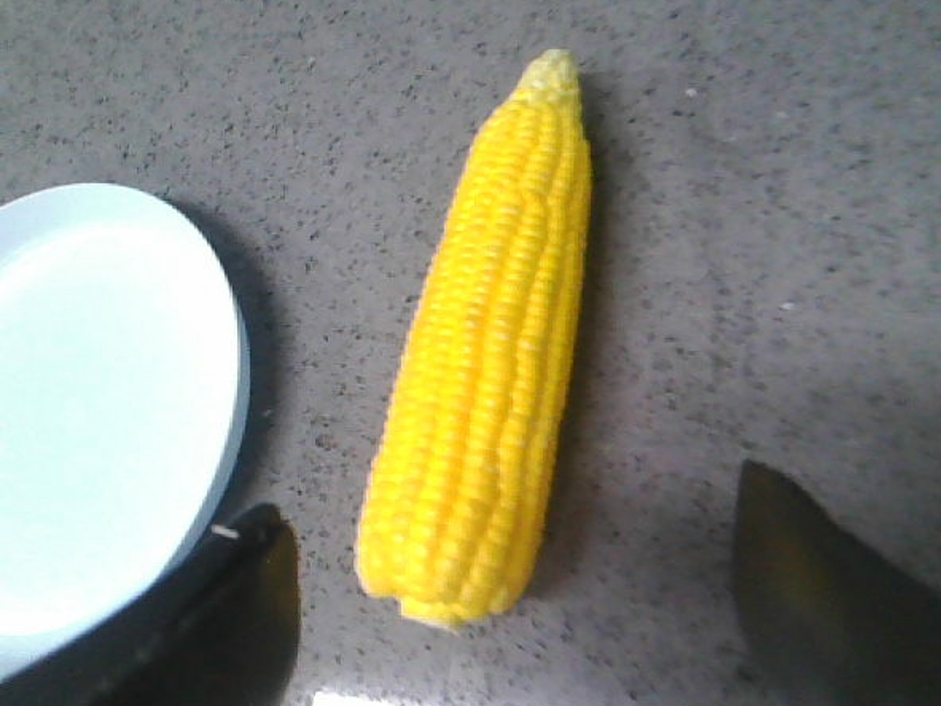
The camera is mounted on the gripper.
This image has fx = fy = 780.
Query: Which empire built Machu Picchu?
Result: The Inca Empire
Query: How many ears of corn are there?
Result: There is one ear of corn.
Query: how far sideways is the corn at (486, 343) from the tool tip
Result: 0.9cm left
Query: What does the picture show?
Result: A yellow ear of corn lies on a speckled grey surface beside a pale round plate or lid, with dark gripper fingers at the bottom edges.
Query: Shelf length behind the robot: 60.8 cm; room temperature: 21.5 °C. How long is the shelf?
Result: The shelf is 60.8 cm long.
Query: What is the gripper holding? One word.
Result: Nothing
